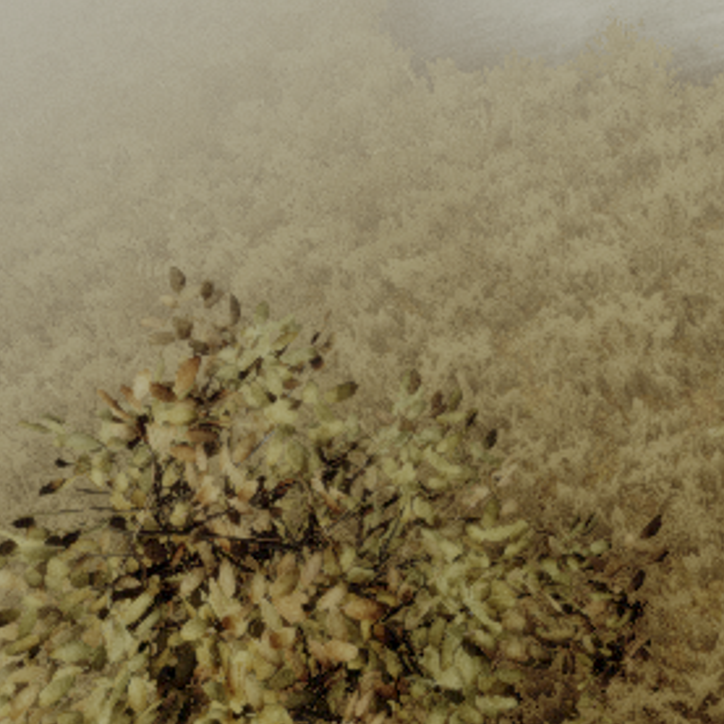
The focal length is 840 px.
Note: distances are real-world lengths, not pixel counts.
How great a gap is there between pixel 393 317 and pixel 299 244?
2.17 metres

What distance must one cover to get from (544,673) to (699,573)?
1001 millimetres

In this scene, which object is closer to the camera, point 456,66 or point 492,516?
point 492,516

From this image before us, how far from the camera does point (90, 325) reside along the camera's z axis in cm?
997

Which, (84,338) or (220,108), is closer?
(84,338)

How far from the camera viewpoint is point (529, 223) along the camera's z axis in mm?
7509

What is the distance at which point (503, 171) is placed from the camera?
27.8ft

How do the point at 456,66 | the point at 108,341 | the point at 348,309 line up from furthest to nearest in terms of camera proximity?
the point at 456,66 → the point at 108,341 → the point at 348,309

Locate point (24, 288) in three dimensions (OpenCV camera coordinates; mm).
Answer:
(-3857, -871, 10861)

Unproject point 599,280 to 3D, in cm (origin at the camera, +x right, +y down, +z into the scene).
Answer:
(189, -64, 632)

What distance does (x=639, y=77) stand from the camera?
8.25 m

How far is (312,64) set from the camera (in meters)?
12.8

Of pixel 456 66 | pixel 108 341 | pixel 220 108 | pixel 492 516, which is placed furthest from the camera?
pixel 220 108

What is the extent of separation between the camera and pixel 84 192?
500 inches

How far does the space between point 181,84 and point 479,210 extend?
8592mm

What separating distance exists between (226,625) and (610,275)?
477cm

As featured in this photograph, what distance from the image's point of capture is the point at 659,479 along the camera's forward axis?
15.6 feet

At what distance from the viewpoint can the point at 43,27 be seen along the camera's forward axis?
23.2 metres

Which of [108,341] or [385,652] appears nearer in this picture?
[385,652]

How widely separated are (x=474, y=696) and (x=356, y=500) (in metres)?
1.12

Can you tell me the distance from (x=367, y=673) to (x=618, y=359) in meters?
3.28

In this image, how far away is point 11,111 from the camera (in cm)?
1876

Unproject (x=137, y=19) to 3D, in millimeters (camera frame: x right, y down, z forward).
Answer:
(-4630, -7408, 19294)
